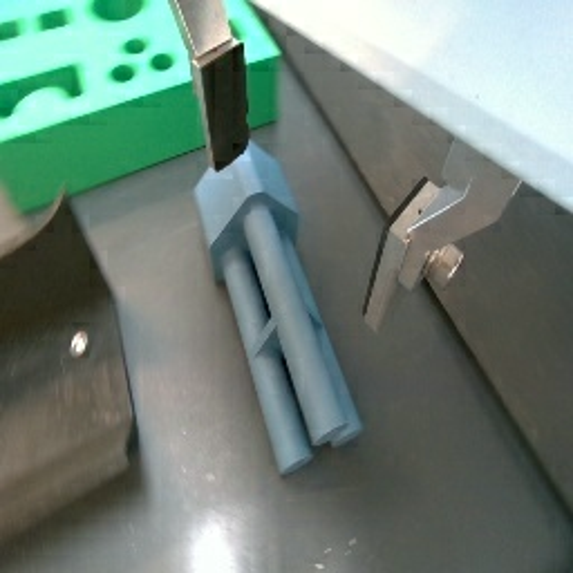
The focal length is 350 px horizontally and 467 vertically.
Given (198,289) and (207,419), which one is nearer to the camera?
(207,419)

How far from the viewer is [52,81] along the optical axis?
28.0cm

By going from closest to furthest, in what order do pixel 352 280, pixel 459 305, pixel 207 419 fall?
pixel 207 419 < pixel 459 305 < pixel 352 280

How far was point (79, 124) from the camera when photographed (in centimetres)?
25.4

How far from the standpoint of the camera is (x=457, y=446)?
205 millimetres

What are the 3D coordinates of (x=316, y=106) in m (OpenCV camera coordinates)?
(0.037, -0.134, 0.345)

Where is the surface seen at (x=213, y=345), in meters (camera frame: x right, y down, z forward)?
(-0.043, 0.029, 0.229)

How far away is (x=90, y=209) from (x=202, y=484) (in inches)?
7.46

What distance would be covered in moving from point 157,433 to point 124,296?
0.081 metres

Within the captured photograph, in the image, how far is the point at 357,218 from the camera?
28.2 cm

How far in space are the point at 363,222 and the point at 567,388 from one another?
0.151m

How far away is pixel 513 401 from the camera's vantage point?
0.205m

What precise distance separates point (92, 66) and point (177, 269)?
14.7 centimetres

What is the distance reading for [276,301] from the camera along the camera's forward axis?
0.189 meters

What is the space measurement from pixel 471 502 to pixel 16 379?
268mm

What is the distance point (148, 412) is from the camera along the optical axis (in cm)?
20.8

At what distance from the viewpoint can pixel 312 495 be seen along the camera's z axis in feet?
0.627

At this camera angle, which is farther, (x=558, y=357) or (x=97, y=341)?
(x=97, y=341)

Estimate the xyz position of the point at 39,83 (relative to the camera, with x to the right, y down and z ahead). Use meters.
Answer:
(-0.193, -0.122, 0.277)

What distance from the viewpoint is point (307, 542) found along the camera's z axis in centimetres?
18.1

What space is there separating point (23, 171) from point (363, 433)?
27.5cm

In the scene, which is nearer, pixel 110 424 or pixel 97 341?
pixel 110 424

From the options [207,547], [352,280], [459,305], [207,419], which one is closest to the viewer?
[207,547]
